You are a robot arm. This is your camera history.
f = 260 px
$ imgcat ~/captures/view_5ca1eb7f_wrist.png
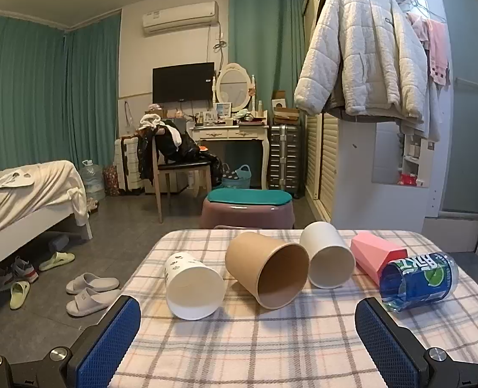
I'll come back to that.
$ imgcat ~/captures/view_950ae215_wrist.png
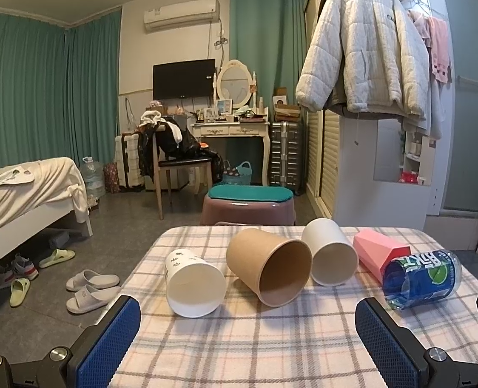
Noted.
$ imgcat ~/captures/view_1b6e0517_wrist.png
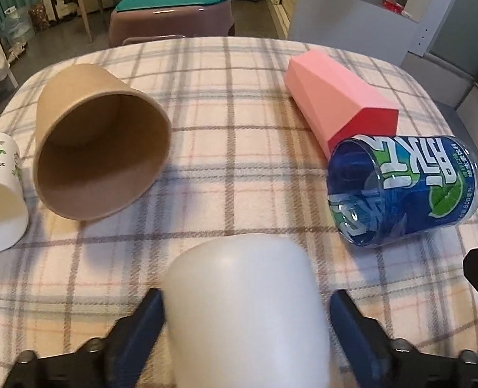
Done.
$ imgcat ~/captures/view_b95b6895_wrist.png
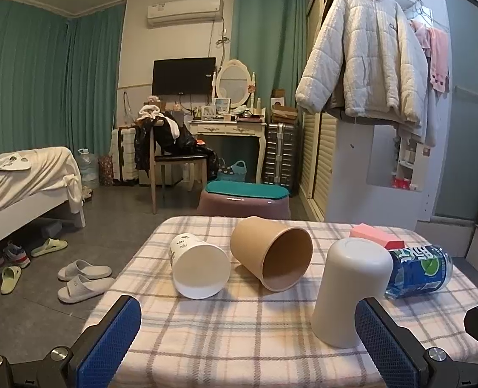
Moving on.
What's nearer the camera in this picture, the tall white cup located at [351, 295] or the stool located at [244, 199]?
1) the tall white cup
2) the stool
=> 1
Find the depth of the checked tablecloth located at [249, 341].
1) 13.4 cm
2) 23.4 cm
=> 2
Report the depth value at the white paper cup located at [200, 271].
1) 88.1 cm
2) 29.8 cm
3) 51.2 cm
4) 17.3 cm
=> 2
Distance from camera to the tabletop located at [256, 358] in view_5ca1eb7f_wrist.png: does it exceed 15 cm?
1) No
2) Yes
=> 2
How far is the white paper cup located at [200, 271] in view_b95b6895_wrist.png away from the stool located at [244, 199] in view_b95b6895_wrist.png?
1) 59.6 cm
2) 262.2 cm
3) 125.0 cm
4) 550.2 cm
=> 1
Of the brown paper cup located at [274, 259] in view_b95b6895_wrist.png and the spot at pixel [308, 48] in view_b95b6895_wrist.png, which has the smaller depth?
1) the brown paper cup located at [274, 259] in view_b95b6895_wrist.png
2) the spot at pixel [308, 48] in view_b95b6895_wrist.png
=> 1
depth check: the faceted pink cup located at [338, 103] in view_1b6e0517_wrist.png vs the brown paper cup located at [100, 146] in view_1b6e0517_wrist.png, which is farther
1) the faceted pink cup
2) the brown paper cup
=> 2
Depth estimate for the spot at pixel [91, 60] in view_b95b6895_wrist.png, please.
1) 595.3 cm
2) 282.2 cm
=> 2
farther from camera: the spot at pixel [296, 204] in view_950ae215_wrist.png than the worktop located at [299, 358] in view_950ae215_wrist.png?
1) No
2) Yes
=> 2
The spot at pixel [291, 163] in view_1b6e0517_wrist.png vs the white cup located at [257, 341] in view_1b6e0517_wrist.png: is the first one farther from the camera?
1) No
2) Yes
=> 2
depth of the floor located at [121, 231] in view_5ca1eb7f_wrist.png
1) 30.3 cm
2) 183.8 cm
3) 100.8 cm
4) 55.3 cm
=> 2
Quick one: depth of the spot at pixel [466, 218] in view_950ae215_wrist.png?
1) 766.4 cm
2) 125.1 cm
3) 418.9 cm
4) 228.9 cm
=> 2
